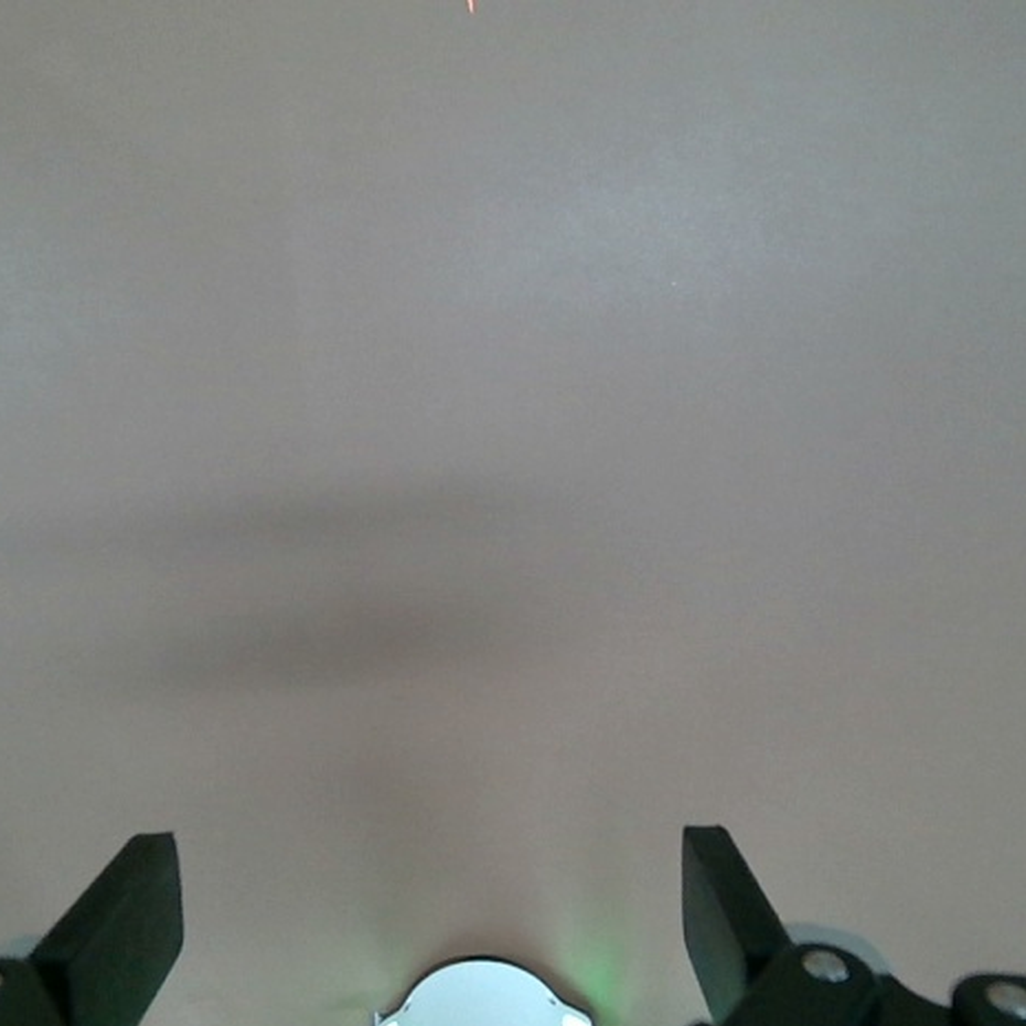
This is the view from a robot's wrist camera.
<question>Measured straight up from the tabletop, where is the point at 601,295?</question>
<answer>0.00 metres</answer>
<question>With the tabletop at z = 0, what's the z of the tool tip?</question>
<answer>0.49 metres</answer>
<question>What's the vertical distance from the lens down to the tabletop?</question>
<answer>0.63 metres</answer>
